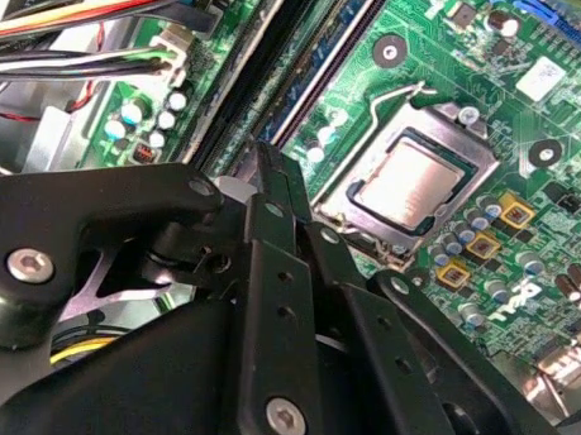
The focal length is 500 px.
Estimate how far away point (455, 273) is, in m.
0.22
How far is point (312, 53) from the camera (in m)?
0.18
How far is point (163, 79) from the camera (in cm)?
16.3
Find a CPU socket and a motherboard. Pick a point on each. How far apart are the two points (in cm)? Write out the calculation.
CPU socket: pixel (425, 162), depth ≈ 19.1 cm
Motherboard: pixel (437, 60), depth ≈ 17.6 cm
Difference in the image plane ≈ 3.5 cm
Depth difference = 19.1 − 17.6 = 1.5 cm
Distance = √(difference in the image plane² + depth difference²) = √(3.5² + 1.5²) = 3.8 cm
